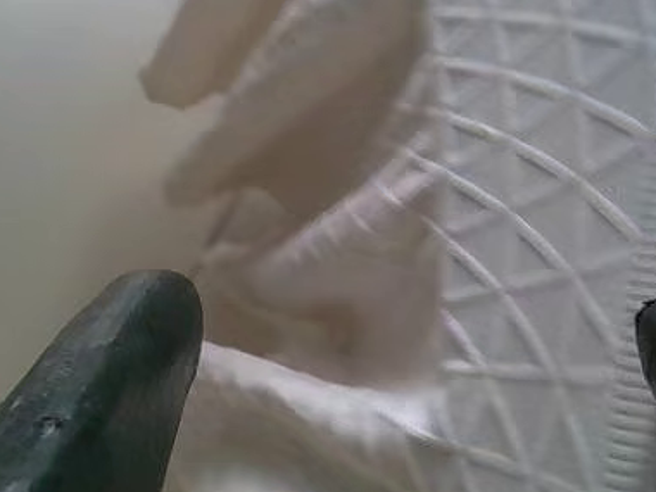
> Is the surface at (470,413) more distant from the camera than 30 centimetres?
No.
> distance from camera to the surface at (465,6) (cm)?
About 19.8 centimetres from the camera.
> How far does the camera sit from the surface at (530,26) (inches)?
Looks like 7.0 inches.
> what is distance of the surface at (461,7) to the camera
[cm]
It's about 20.0 centimetres away.
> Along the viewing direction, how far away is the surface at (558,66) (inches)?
Estimated at 6.6 inches.
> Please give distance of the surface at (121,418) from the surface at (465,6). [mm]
Approximately 167 millimetres.
